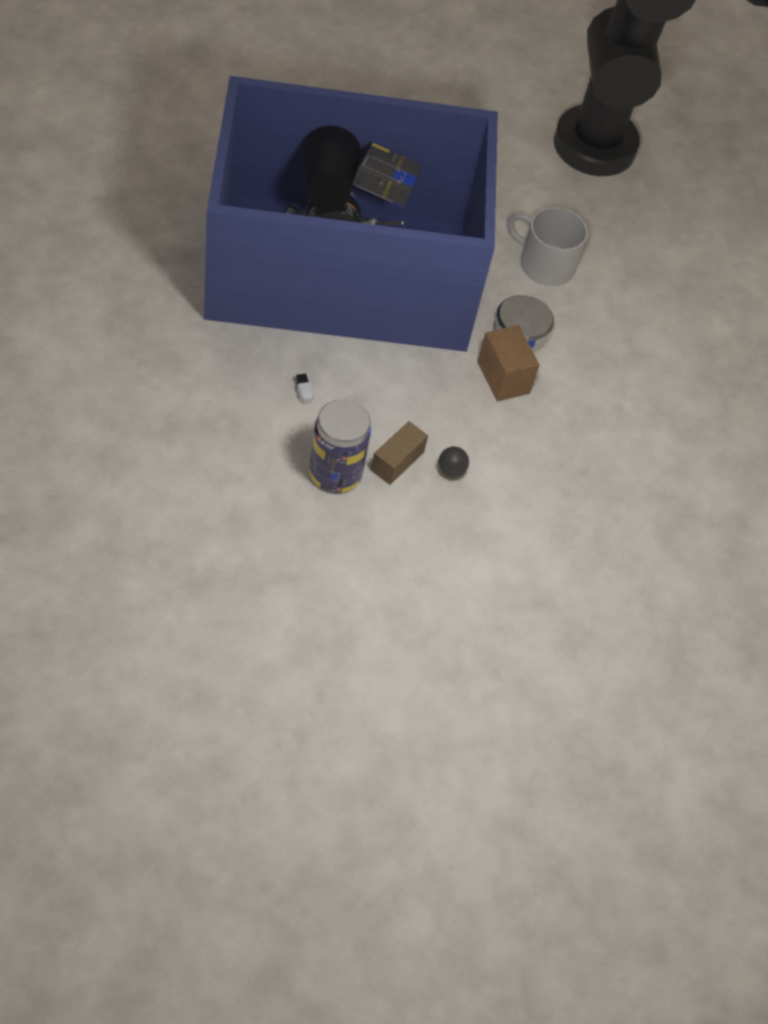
Along the camera's viewing axis, the can located at (527, 318) is 2.1 m out.
distance from the jar located at (340, 446) to the can located at (527, 318) is roughly 0.4 m
The range from the camera to the ball located at (453, 461) is 2.0 m.
Looking through the camera, the jar located at (340, 446) is about 1.9 m away.
